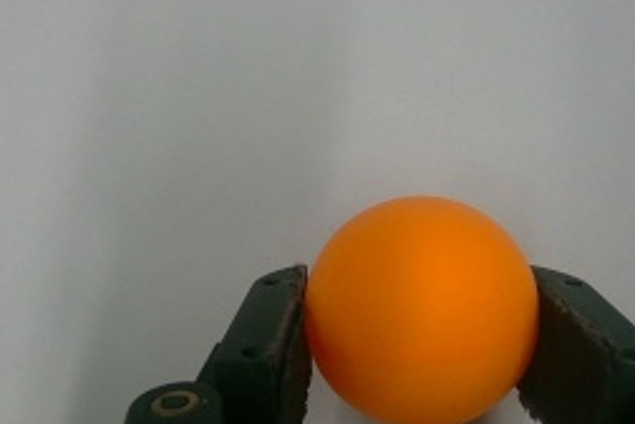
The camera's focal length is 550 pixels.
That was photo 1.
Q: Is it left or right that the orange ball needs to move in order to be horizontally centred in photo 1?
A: left
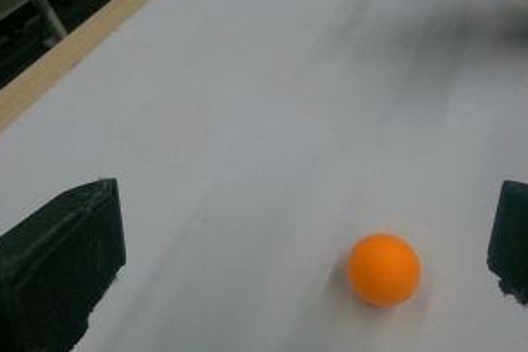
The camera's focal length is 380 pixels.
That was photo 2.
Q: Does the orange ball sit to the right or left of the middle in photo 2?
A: right
